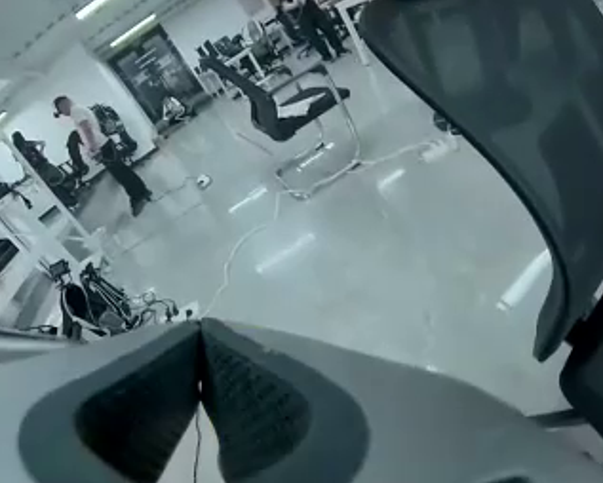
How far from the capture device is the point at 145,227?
2.371 m

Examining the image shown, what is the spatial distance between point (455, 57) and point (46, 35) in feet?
16.747

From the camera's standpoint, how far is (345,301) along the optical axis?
44.74 inches

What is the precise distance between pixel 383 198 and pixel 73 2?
15.105 feet

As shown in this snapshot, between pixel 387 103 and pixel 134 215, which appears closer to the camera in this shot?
pixel 387 103

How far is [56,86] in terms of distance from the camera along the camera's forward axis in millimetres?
3125

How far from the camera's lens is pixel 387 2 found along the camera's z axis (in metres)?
0.309

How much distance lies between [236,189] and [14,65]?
165.77 inches

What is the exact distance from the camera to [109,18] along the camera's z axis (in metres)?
3.094

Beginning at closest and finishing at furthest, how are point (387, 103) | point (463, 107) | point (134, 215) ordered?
point (463, 107) → point (387, 103) → point (134, 215)

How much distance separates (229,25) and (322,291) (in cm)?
526.7

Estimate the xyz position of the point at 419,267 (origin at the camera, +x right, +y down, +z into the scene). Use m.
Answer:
(0.437, 0.101, 1.112)

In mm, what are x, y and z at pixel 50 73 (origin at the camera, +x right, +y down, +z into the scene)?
(-4145, -2804, 2985)

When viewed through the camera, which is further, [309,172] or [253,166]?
[253,166]

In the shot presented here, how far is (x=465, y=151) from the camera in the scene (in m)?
1.412

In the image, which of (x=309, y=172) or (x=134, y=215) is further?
(x=134, y=215)

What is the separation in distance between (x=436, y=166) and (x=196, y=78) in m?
4.460

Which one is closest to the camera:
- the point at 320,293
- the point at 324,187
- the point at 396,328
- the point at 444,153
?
the point at 396,328

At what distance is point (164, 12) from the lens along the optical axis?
3586mm

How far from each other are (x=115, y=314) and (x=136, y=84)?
4.349 metres

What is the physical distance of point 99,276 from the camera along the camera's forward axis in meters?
1.302

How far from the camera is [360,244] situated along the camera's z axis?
130.6 cm

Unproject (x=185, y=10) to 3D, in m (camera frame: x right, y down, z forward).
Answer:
(-1.806, -4.108, 3.707)
